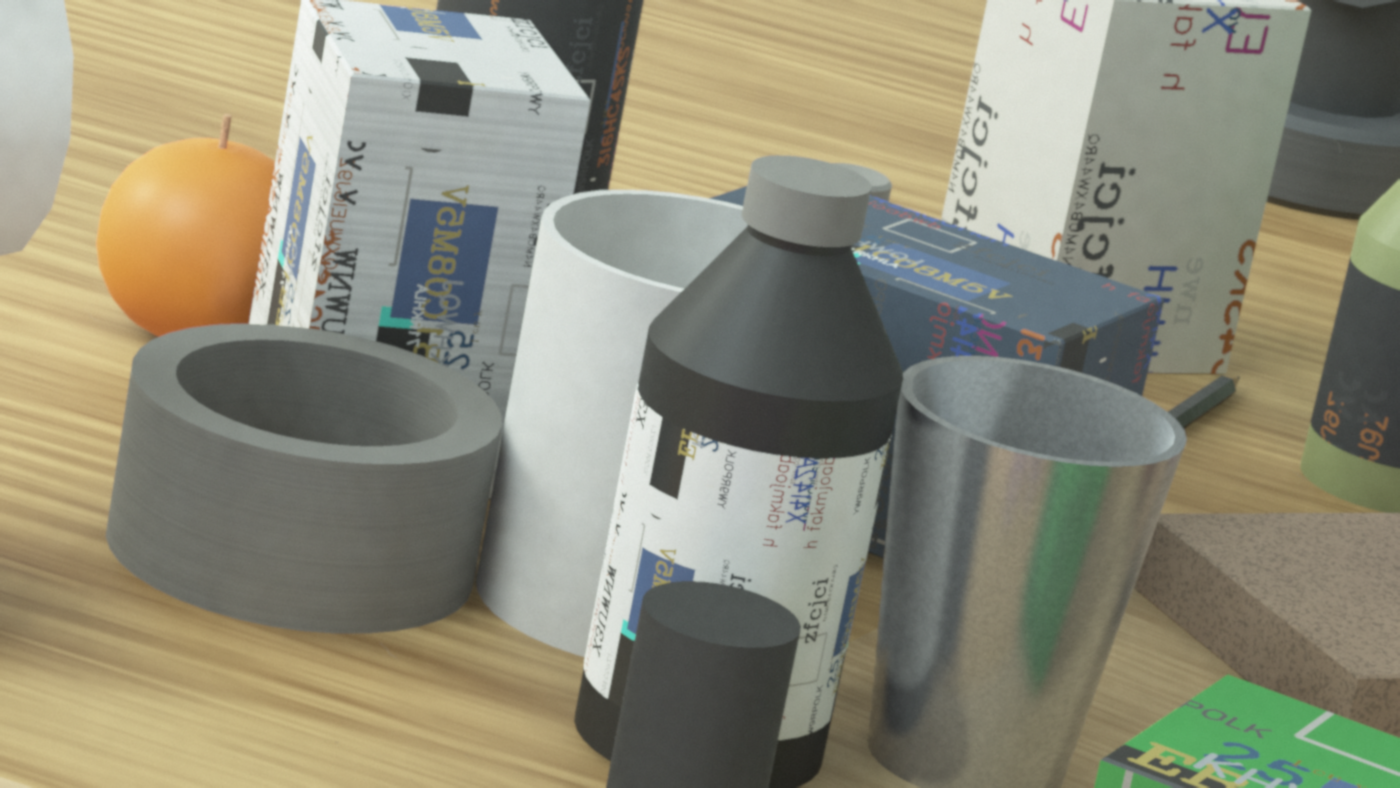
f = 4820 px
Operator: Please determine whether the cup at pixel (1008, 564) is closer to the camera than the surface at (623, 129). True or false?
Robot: true
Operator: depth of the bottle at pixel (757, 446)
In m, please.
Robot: approximately 1.17 meters
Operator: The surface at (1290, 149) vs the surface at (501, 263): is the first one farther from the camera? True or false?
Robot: true
